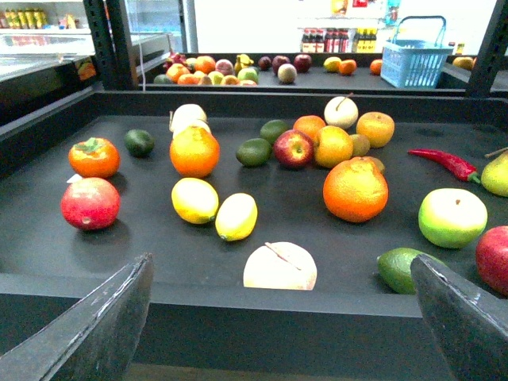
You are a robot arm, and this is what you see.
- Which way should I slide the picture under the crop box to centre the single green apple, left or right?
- left
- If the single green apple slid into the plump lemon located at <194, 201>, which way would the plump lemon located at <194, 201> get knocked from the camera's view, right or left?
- left
